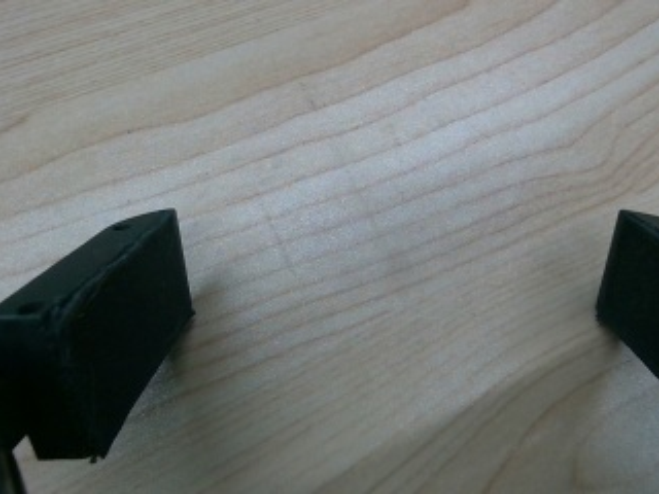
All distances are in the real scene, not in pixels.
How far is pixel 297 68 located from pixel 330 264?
0.050 meters

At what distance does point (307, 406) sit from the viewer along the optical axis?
0.265 feet

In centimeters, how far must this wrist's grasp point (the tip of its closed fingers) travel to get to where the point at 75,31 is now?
10.1

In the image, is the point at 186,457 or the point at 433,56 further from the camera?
the point at 433,56

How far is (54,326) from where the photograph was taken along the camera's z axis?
0.167 ft

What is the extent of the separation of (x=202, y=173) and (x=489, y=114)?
6.7cm

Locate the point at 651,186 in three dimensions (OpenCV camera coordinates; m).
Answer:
(0.073, -0.014, 0.095)

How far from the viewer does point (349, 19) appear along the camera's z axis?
4.47 inches

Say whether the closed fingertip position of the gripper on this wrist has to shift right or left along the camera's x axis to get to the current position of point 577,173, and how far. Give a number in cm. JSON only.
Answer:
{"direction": "right", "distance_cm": 3.6}

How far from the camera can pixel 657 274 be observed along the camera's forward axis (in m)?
0.062

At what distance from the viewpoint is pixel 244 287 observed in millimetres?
89

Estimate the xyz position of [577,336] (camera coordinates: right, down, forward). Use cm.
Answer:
(4.9, 1.8, 8.3)

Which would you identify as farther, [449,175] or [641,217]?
[449,175]

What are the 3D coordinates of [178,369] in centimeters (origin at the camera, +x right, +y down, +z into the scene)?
(-2.8, 2.3, 8.4)

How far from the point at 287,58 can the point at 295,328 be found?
0.066 meters

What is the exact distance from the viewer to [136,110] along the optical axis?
0.344ft

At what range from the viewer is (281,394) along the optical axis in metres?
0.082

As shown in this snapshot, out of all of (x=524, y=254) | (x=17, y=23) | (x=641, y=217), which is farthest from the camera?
(x=17, y=23)

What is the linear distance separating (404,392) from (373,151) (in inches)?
2.04

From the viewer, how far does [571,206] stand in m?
0.093

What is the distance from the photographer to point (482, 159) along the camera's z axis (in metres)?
0.098

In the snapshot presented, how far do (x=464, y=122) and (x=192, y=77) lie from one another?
65 mm

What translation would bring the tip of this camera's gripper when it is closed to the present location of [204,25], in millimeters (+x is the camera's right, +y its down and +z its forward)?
(-51, -62, 2)

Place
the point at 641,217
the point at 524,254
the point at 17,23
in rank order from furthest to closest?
1. the point at 17,23
2. the point at 524,254
3. the point at 641,217

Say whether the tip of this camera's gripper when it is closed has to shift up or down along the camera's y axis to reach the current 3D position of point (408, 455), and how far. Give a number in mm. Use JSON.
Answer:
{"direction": "down", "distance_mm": 30}

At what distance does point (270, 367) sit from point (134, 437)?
2.6 centimetres
